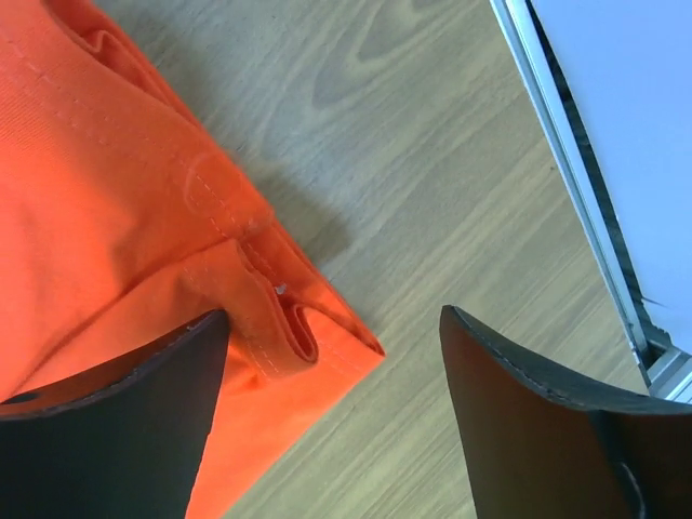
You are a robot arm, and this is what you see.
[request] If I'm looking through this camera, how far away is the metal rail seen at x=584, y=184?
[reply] 9.3 inches
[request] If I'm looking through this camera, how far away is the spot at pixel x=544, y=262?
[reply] 9.6 inches
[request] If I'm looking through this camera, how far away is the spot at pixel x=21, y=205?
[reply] 4.9 inches
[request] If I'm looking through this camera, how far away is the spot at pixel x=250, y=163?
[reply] 6.0 inches
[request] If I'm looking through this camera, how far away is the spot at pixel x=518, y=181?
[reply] 8.4 inches
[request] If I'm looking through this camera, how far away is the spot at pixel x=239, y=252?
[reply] 6.0 inches
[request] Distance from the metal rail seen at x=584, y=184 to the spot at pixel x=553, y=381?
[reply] 7.6 inches
